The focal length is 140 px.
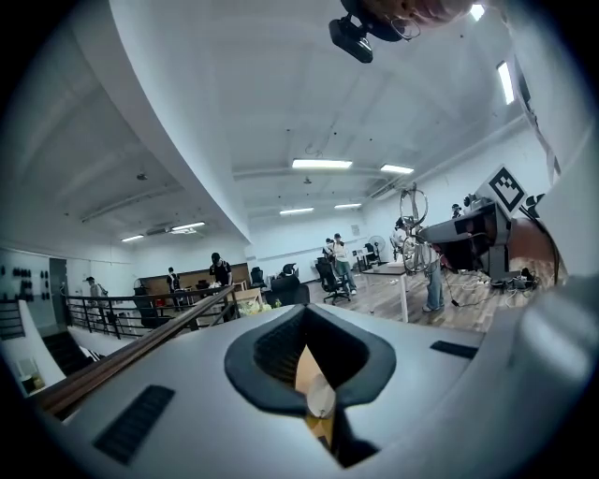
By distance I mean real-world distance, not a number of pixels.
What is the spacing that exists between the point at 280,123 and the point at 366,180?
13.561 feet

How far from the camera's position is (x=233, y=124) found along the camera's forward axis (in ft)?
6.839

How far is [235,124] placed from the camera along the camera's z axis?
2.097m

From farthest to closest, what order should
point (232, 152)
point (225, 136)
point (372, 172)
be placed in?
point (372, 172), point (232, 152), point (225, 136)

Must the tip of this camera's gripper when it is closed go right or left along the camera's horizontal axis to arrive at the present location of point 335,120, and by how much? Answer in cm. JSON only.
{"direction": "right", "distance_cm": 73.6}

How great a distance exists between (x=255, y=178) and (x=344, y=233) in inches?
190.58

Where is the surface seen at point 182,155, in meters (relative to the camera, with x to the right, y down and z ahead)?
(-0.936, -0.648, 0.837)

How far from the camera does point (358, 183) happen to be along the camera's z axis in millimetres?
5366

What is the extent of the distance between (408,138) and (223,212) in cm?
509.7

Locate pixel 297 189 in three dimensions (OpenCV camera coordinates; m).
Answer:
(-0.105, -1.754, 5.032)

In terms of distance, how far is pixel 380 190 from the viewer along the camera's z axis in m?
5.213

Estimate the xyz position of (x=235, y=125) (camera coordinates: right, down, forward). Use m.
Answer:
(-1.214, -2.099, 2.120)

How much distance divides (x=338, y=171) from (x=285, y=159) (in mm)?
1689

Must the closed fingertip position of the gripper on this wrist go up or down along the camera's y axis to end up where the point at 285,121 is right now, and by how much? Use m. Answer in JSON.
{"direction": "up", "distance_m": 2.320}

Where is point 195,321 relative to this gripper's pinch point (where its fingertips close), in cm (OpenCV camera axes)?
(-81.6, 59.8, 73.9)

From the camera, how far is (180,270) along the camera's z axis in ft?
17.068

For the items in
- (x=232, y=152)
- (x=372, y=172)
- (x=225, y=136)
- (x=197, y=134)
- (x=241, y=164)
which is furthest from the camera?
(x=372, y=172)

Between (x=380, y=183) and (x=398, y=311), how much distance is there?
515.7cm

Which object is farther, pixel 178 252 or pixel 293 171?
pixel 178 252

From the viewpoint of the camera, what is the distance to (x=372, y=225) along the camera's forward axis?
6611mm

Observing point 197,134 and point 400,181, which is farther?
point 400,181

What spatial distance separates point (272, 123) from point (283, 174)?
1.502 meters

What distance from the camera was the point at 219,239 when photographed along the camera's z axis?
5798 millimetres

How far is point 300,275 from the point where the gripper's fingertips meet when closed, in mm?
6271

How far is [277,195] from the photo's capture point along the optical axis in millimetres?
5125

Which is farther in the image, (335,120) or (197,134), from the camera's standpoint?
(335,120)

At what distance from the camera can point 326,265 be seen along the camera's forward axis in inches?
129.72
